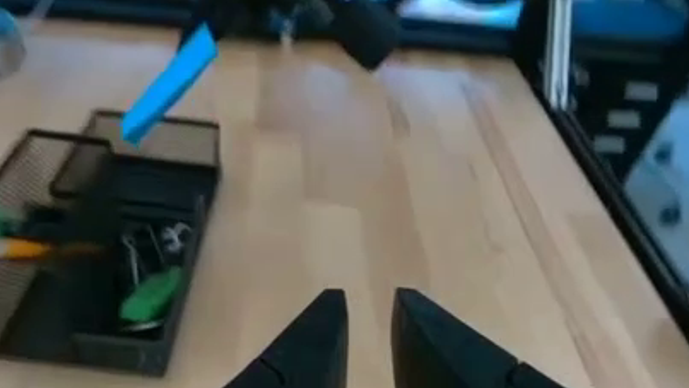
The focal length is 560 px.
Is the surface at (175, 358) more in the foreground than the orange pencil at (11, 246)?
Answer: No.
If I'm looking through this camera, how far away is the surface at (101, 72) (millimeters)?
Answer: ~581 mm.
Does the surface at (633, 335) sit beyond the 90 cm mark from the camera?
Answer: No.
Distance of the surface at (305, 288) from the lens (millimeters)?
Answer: ~396 mm.
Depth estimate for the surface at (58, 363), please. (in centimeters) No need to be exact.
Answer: ~32 cm.
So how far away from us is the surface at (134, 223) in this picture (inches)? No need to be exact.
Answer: ~15 in.
